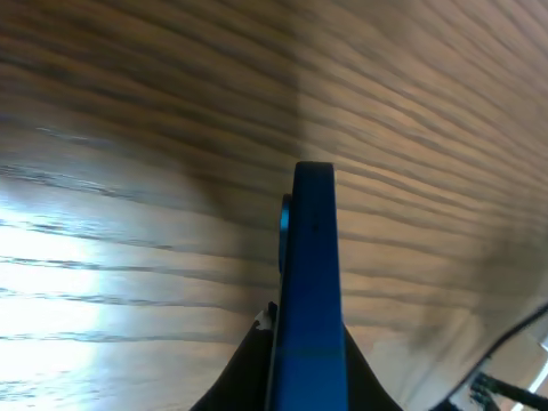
closest to cam between the counter located at (x=38, y=257) and the spot at pixel (x=260, y=204)?
(A) the spot at pixel (x=260, y=204) (B) the counter located at (x=38, y=257)
(B)
Estimate depth: the spot at pixel (x=204, y=209).
(A) 205 millimeters (B) 110 millimeters (C) 707 millimeters (D) 381 millimeters
(B)
the spot at pixel (x=103, y=97) vs the spot at pixel (x=217, y=195), which is further away
(A) the spot at pixel (x=217, y=195) (B) the spot at pixel (x=103, y=97)
(A)
Estimate how far from the lens the spot at pixel (x=368, y=95) is.
(A) 224 millimeters (B) 117 millimeters (C) 61 millimeters (D) 427 millimeters
(B)
